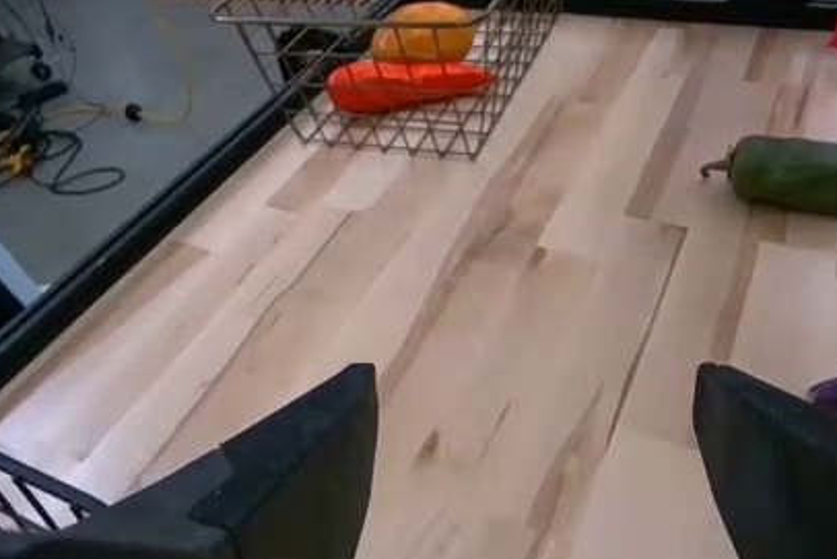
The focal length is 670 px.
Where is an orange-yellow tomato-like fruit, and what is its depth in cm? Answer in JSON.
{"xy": [446, 50], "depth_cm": 57.8}
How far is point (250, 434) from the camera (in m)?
0.080
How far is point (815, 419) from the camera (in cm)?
8.3
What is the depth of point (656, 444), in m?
0.322
